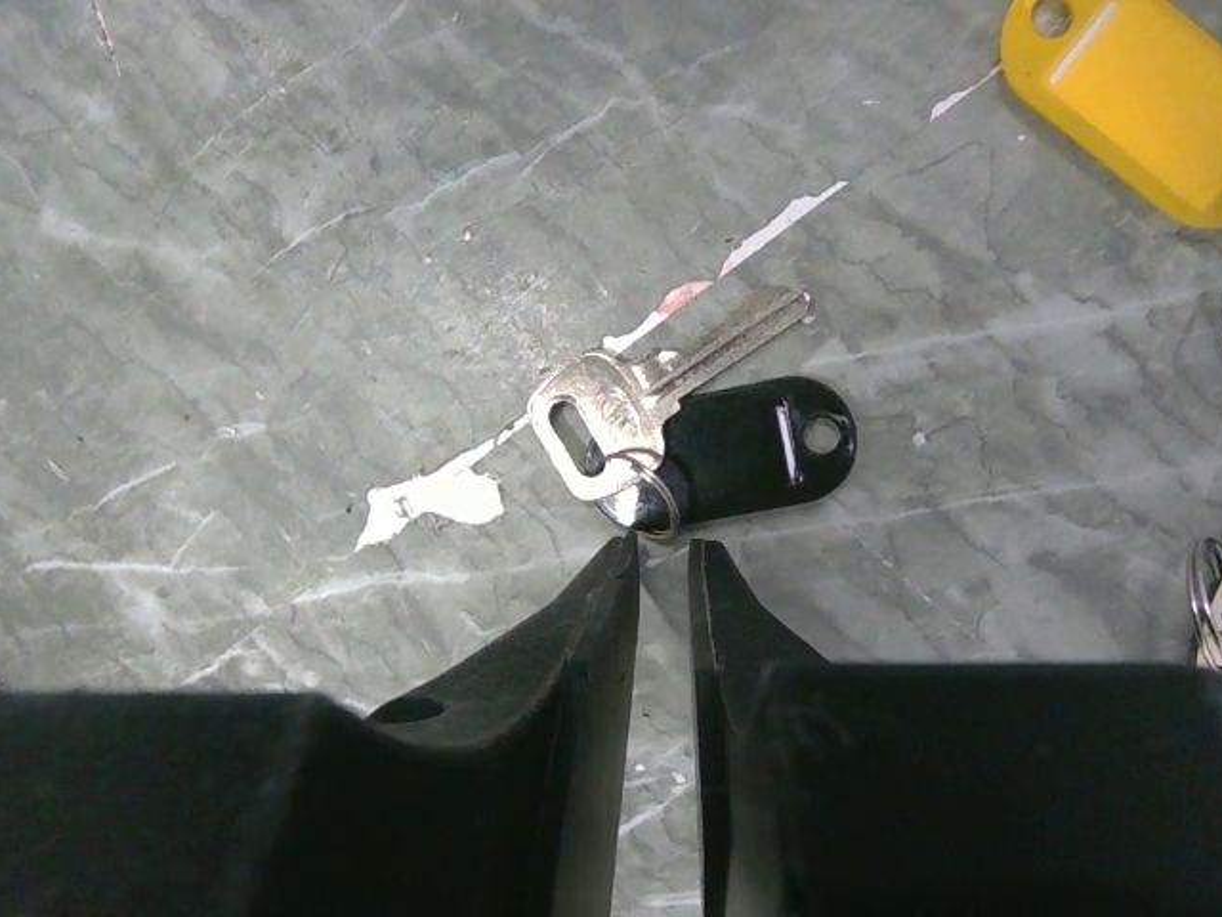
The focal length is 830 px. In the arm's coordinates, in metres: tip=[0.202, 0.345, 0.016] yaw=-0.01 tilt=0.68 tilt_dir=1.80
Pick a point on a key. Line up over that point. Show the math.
Key: pixel (623, 396)
Where the gripper would land: (671, 548)
Error right in the image ≈ -0.007 m
Error up in the image ≈ 0.029 m
Image right, in the arm's axes = (cos(yaw), sin(yaw)) = (cos(-0.01), sin(-0.01)) = (1.000, -0.010)
Image up, in the arm's axes = (-sin(yaw), cos(yaw)) = (0.010, 1.000)
Move = error right * image right + error up * image up = -0.007 * (1.000, -0.010) + 0.029 * (0.010, 1.000) = (-0.007, 0.029) m
Goal = tip + move = (0.202, 0.345) + (-0.007, 0.029) = (0.195, 0.374) m
Length of the move = sqrt((-0.007)^2 + 0.029^2) = 0.030 m
Lined up already (within 0.02 m)? 0.030 >= 0.02, so no
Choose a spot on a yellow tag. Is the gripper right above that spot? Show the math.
Yellow tag: pixel (1117, 65)
Where the gripper would land: (671, 548)
Error right in the image ≈ 0.069 m
Error up in the image ≈ 0.080 m
Image right, in the arm's axes = (cos(yaw), sin(yaw)) = (cos(-0.01), sin(-0.01)) = (1.000, -0.010)
Image up, in the arm's axes = (-sin(yaw), cos(yaw)) = (0.010, 1.000)
Move = error right * image right + error up * image up = 0.069 * (1.000, -0.010) + 0.080 * (0.010, 1.000) = (0.070, 0.079) m
Goal = tip + move = (0.202, 0.345) + (0.070, 0.079) = (0.272, 0.424) m
Length of the move = sqrt(0.070^2 + 0.079^2) = 0.106 m
Lined up (within 0.02 m)? 0.106 >= 0.02, so no
